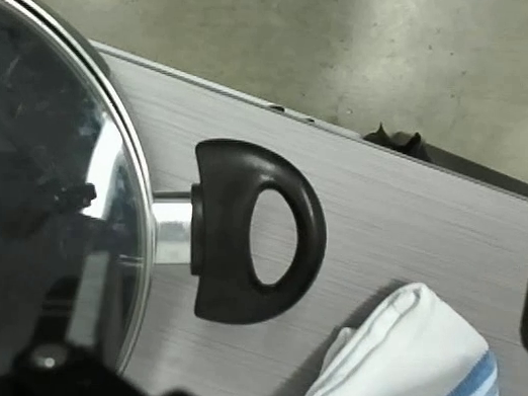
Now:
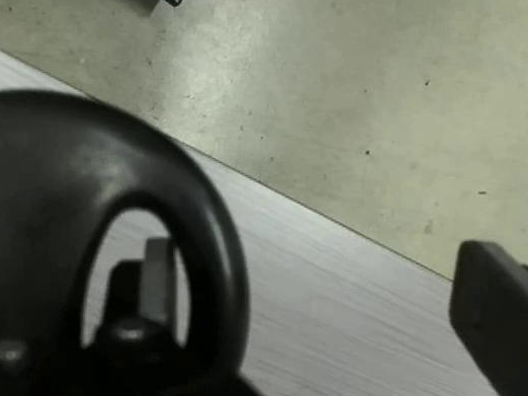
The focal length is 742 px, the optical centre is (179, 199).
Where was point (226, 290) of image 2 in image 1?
[316, 220]
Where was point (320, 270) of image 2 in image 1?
[416, 197]
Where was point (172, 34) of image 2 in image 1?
out of view
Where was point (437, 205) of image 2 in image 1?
out of view
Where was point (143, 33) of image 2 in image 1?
out of view
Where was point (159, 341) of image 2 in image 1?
on the gripper
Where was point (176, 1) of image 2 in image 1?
out of view
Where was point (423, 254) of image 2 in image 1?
out of view
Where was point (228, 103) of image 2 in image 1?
[415, 26]
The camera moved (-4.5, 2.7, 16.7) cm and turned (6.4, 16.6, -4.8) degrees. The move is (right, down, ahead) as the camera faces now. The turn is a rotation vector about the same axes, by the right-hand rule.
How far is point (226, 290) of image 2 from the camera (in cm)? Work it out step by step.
Match in image 1: (316, 220)
Lens distortion: small
Corrected for the turn = (316, 220) rotated by (-6.4, -16.6, 4.8) degrees = (94, 306)
Shift in x = 94 - 226 = -132 px
Pixels from centre = 94 - 179 = -85 px
Depth = (focal length * move right - pixels from centre * move ahead) / shift = (742 * (-4.5) - (-85) * 16.7) / (-132) = (-3339 - (-1419.5)) / (-132) = -1919.5 / (-132) = 14.5 cm
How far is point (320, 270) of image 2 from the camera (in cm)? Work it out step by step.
Match in image 1: (416, 197)
Lens distortion: small
Corrected for the turn = (416, 197) rotated by (-6.4, -16.6, 4.8) degrees = (190, 289)
Shift in x = 190 - 320 = -130 px
Pixels from centre = 190 - 179 = 11 px
Depth = (focal length * move right - pixels from centre * move ahead) / shift = (742 * (-4.5) - 11 * 16.7) / (-130) = (-3339 - 183.7) / (-130) = -3522.7 / (-130) = 27.1 cm
